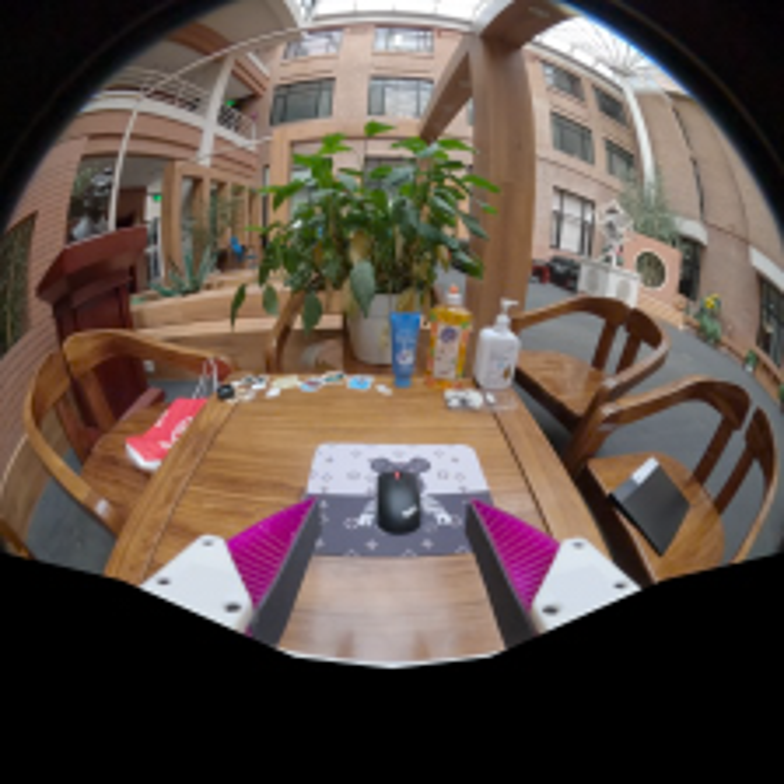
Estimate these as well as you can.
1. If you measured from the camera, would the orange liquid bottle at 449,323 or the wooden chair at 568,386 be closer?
the orange liquid bottle
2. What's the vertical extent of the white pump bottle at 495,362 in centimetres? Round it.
approximately 14 cm
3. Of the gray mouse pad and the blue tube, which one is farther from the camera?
the blue tube
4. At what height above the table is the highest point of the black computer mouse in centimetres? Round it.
approximately 3 cm
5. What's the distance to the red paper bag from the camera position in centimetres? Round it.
approximately 57 cm
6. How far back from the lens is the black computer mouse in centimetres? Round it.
approximately 37 cm
